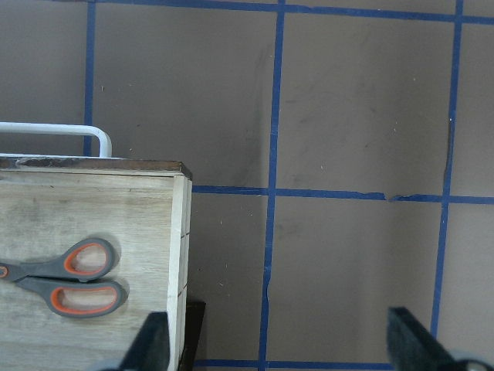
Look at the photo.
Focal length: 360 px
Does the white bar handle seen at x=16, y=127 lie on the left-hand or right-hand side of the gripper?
left
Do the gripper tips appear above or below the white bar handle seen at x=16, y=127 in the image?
below
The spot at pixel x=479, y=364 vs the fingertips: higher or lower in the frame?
lower
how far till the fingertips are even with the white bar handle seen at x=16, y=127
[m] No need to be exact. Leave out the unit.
0.18
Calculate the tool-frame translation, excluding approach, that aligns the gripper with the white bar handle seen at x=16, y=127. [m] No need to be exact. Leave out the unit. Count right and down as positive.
-0.23, -0.09
